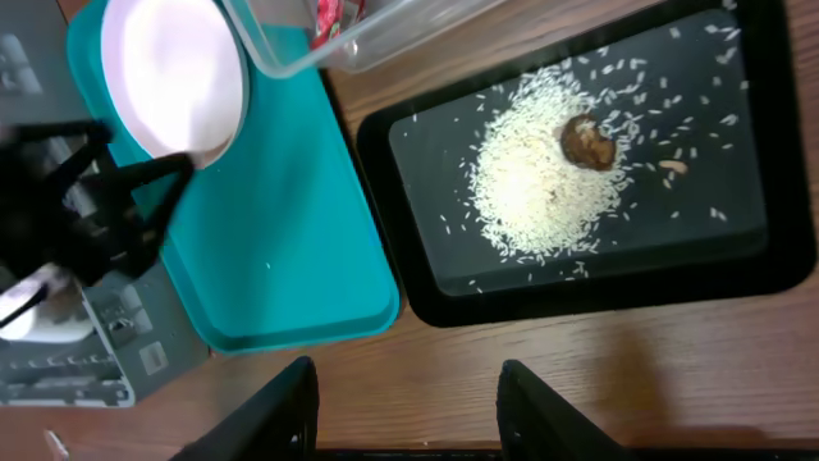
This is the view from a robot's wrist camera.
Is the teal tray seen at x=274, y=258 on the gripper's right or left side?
left
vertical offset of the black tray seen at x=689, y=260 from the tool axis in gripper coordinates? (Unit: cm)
down: 7.4 cm
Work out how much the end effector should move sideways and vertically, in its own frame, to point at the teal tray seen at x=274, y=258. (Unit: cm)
left: 14.6 cm; down: 14.6 cm
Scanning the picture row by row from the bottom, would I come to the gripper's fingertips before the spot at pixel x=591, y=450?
no
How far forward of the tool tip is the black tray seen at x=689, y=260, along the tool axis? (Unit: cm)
roughly 19.3 cm
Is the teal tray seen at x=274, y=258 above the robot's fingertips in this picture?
yes
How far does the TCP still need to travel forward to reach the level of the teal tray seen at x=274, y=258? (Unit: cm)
roughly 32.7 cm
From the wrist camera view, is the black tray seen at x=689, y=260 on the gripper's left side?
no
